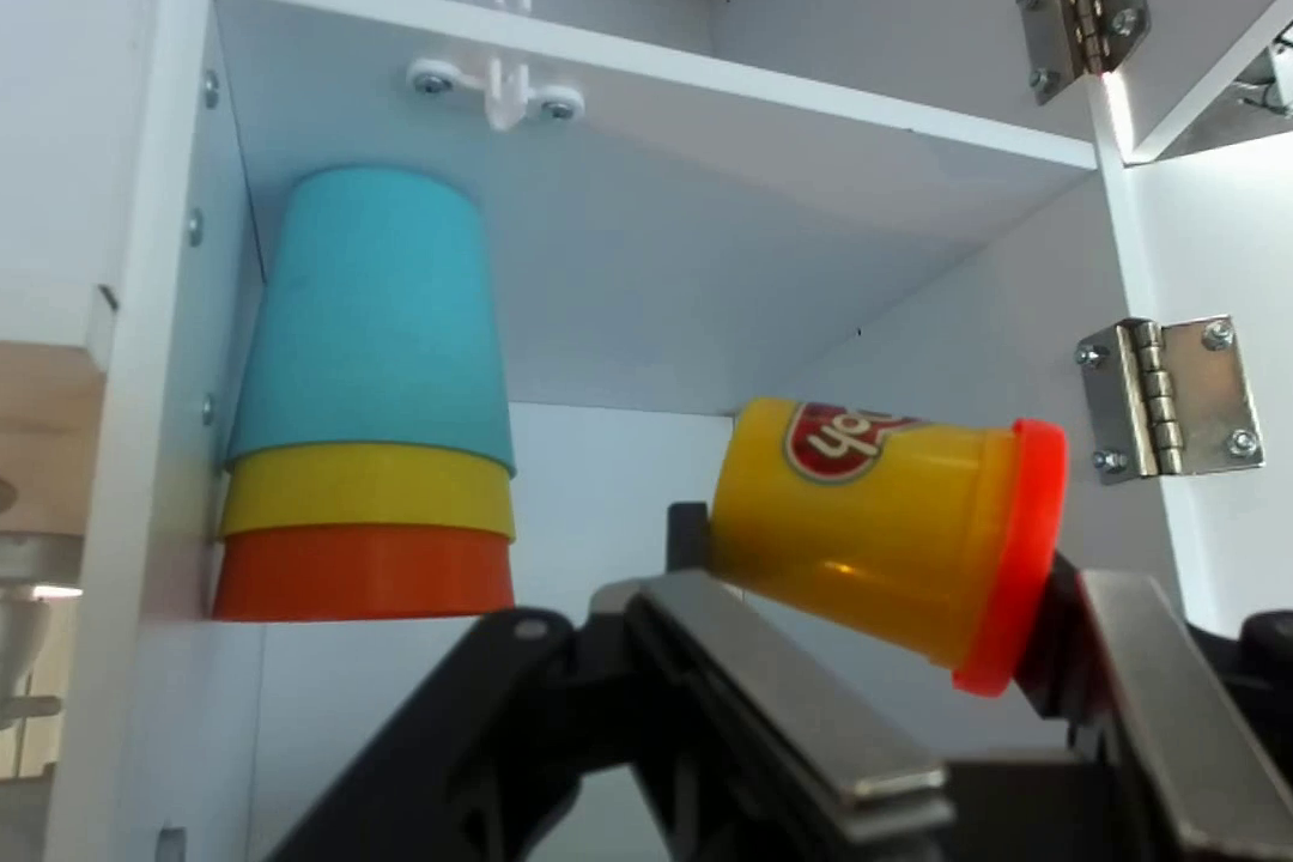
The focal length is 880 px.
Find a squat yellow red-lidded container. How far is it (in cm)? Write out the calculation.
Position in the image: (873, 520)
Endpoints: (719, 475), (1048, 569)
Span in pixels = √((1048 - 719)² + (569 - 475)²) = 342 px
True span ≈ 5.7 cm
Distance from the camera = focal length × true span / span in pixels = 880 × 5.7 / 342 = 14.7 cm
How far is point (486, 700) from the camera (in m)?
0.096
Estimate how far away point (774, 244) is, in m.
0.300
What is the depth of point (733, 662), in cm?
9.8
